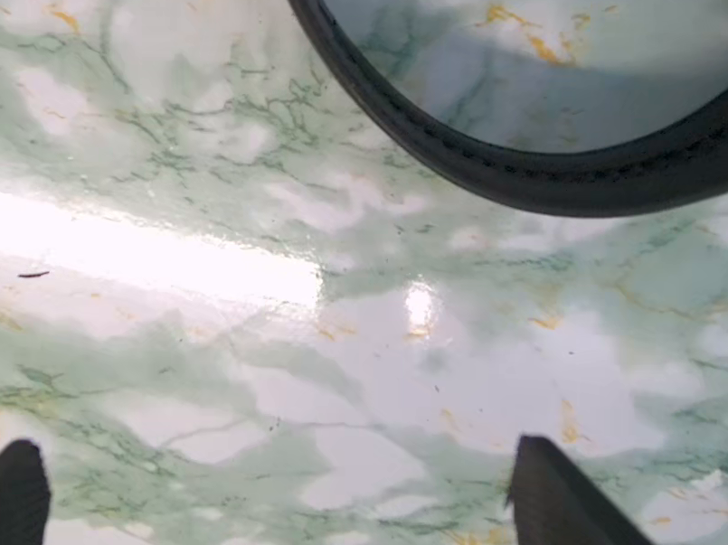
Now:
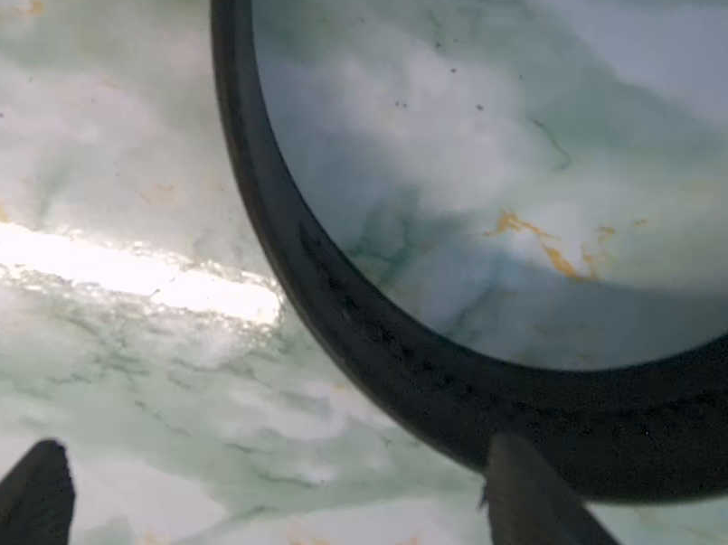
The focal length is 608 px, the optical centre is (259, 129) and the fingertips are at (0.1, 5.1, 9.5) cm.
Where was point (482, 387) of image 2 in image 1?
[478, 154]
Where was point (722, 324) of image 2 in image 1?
[689, 104]
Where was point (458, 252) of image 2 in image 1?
[454, 44]
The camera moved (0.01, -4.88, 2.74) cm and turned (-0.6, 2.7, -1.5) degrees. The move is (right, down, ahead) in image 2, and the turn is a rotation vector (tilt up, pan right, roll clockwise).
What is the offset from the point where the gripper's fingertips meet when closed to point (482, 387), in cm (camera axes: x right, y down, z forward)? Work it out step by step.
Same point in image 1: (478, 154)
Lens distortion: small
Without the rotation = (478, 154) rotated by (0.6, -2.7, 1.5) degrees = (445, 153)
Parallax in y = 153 − 387 = -234 px
Pixels from centre = 153 − 129 = 24 px
Depth = (focal length × move down − pixels from centre × move ahead) / parallax = (608 × (-4.88) − 24 × 2.74) / (-234) = (-2967.04 − 65.76) / (-234) = -3032.8 / (-234) = 13.0 cm
Right of the camera ≈ 4.7 cm
Down from the camera ≈ 5.2 cm
Offset = (right, down, depth) − fingertips = (4.7, 5.2, 13.0) − (0.1, 5.1, 9.5) = (4.6, 0.1, 3.5) cm
Between the fingers? no
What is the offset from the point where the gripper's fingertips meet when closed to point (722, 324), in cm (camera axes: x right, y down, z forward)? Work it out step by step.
Same point in image 1: (689, 104)
Lens distortion: small
Without the rotation = (689, 104) rotated by (0.6, -2.7, 1.5) degrees = (648, 109)
Parallax in y = 109 − 324 = -215 px
Pixels from centre = 109 − 129 = -20 px
Depth = (focal length × move down − pixels from centre × move ahead) / parallax = (608 × (-4.88) − (-20) × 2.74) / (-215) = (-2967.04 − (-54.8)) / (-215) = -2912.24 / (-215) = 13.5 cm
Right of the camera ≈ 10.2 cm
Down from the camera ≈ 4.1 cm
Offset = (right, down, depth) − fingertips = (10.2, 4.1, 13.5) − (0.1, 5.1, 9.5) = (10.1, -1.0, 4.0) cm
Between the fingers? no
